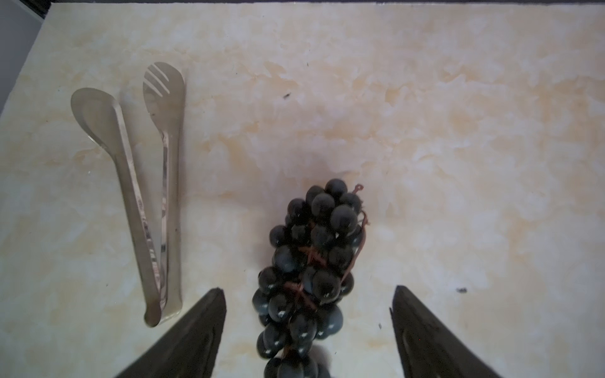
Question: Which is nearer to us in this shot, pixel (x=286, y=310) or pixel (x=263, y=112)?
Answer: Pixel (x=286, y=310).

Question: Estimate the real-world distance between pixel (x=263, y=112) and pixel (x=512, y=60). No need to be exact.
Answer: 27 centimetres.

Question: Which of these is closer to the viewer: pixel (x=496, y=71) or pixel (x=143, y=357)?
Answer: Pixel (x=143, y=357).

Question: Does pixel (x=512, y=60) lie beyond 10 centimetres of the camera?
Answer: Yes.

